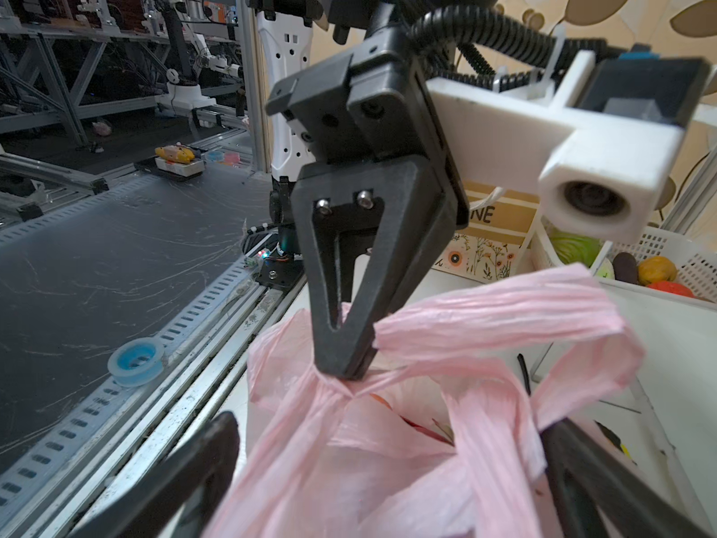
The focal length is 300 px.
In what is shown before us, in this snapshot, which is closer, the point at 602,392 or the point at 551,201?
the point at 602,392

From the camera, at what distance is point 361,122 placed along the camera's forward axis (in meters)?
0.105

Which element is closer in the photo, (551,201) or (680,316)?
(551,201)

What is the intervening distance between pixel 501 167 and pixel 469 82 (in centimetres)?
3.8

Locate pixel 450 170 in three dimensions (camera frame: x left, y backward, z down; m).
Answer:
(-0.045, -0.139, -0.044)

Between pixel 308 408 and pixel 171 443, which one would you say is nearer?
pixel 308 408

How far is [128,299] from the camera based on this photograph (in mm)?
464

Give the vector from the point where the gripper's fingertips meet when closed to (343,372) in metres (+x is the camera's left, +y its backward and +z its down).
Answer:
(0.013, -0.014, -0.014)

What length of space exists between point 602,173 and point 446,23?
0.072 meters

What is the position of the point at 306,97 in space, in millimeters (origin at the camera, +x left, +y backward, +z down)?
(19, -112, -59)

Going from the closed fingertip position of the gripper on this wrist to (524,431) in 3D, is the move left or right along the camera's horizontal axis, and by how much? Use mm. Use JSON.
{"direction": "right", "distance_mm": 39}

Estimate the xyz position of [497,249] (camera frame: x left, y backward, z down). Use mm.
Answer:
(-263, -544, -34)

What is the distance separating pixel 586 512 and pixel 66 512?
0.389 m

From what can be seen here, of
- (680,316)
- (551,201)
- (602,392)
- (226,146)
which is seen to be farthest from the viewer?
(226,146)

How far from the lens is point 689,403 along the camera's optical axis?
202 millimetres

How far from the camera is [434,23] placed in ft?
0.341

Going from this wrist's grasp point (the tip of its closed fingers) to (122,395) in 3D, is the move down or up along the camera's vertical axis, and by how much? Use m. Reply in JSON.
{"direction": "down", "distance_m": 0.080}

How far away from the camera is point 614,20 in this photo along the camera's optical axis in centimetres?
49.3

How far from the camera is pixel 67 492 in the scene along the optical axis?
293 mm

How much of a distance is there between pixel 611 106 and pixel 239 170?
0.900 meters

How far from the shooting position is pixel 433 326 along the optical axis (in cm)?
9.1

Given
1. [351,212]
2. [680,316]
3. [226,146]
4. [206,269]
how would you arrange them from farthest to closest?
[226,146], [206,269], [680,316], [351,212]

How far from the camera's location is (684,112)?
0.239 feet

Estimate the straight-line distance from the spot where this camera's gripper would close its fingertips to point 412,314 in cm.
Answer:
3.6

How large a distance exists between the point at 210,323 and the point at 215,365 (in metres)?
0.067

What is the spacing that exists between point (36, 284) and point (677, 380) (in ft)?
2.468

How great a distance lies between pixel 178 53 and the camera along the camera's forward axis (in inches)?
44.54
